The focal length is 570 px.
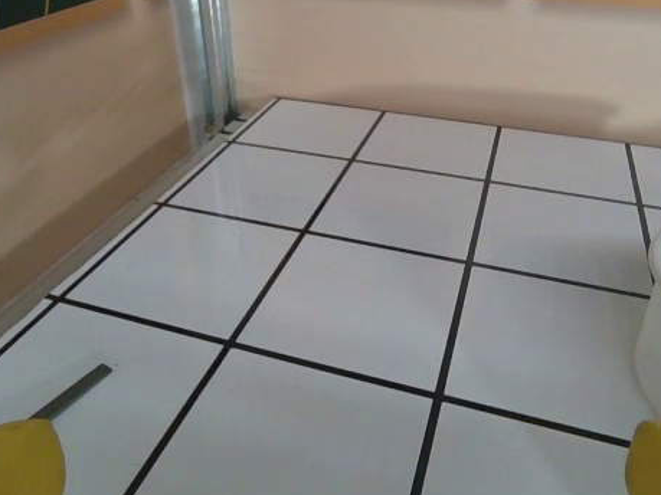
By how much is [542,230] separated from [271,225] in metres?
0.166

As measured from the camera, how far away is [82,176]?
0.402 meters

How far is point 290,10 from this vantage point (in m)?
0.485

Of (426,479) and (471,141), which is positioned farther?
(471,141)

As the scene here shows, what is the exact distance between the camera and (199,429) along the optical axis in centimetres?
23.1

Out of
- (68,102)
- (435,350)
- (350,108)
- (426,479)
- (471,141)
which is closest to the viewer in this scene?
(426,479)

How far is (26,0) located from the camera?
1.117 feet

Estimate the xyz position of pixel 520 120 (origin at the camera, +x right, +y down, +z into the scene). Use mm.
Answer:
(159, -106, 472)

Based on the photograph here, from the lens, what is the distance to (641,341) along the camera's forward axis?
9.39 inches

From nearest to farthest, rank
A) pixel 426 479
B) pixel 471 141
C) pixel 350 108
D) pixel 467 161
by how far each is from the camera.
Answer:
pixel 426 479 < pixel 467 161 < pixel 471 141 < pixel 350 108

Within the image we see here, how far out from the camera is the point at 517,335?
0.898 ft

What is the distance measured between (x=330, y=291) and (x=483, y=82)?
10.29 inches

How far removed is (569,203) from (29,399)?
0.329 meters

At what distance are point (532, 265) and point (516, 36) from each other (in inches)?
8.41

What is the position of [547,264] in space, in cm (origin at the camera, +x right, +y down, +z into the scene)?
(12.3, 0.9, 32.0)

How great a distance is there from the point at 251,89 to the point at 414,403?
382 millimetres

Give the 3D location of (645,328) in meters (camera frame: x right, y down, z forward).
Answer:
(0.130, 0.034, 0.233)

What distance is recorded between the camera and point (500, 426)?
23.2cm

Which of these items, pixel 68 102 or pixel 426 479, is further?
pixel 68 102

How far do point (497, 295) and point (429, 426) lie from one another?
0.308ft

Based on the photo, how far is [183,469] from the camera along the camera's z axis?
21.6 centimetres

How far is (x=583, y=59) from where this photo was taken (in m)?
0.432

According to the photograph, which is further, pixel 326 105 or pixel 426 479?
pixel 326 105
